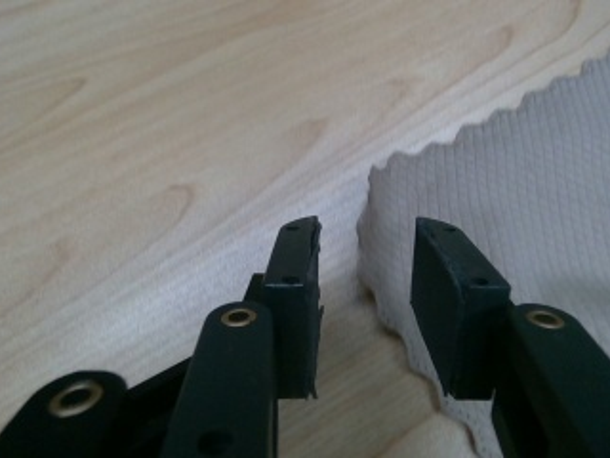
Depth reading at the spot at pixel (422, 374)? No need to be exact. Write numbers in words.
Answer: eleven centimetres
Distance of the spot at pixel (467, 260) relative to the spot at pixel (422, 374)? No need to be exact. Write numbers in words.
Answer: five centimetres
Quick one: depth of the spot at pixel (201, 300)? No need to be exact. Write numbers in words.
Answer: twelve centimetres
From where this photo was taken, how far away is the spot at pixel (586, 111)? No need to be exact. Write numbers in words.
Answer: fourteen centimetres
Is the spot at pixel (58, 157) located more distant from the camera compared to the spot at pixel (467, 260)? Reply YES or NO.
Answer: YES
